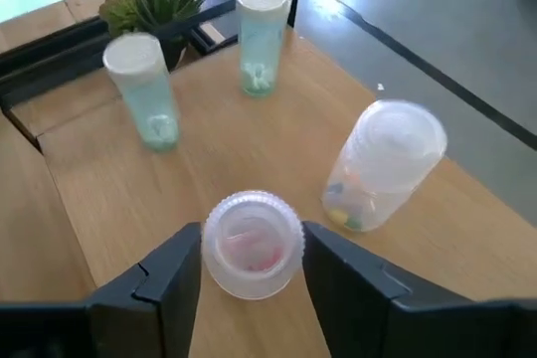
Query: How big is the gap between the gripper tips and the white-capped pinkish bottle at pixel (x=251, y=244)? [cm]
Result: 1.2 centimeters
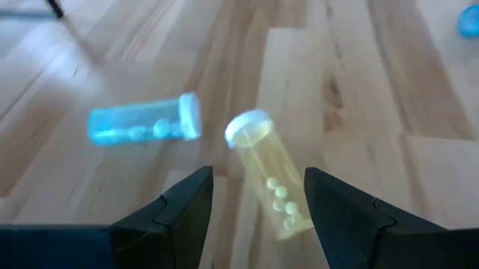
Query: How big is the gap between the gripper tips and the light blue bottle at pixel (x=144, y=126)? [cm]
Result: 8.3 centimeters
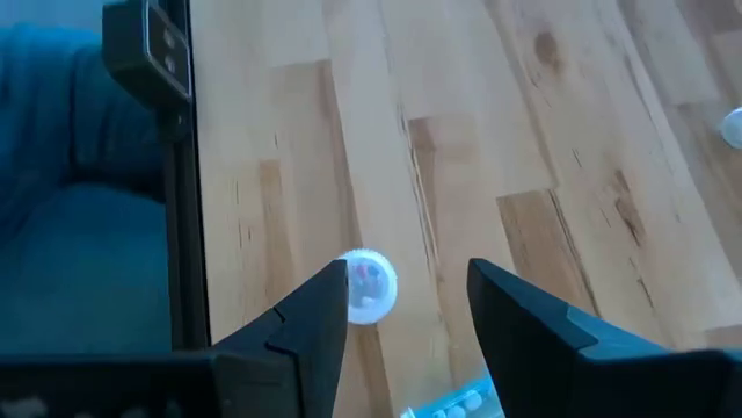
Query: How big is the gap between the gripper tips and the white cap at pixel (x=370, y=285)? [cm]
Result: 11.4 centimeters
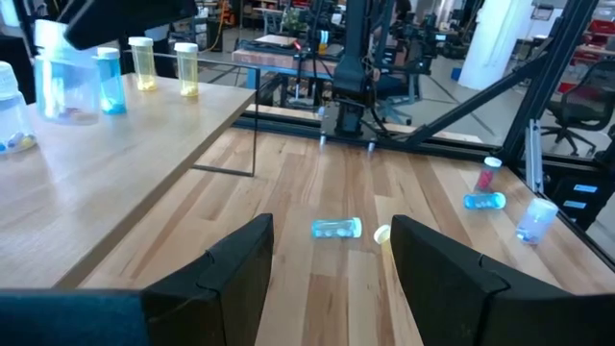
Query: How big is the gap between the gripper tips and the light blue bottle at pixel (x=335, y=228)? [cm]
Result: 31.0 centimeters
